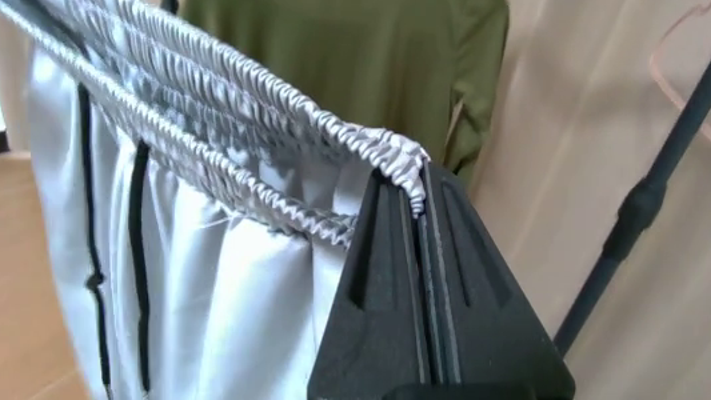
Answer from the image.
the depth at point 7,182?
around 133.2 cm
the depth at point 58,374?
around 89.3 cm
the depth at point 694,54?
around 49.8 cm
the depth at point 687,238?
around 60.4 cm
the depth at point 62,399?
around 85.8 cm
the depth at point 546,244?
around 71.1 cm
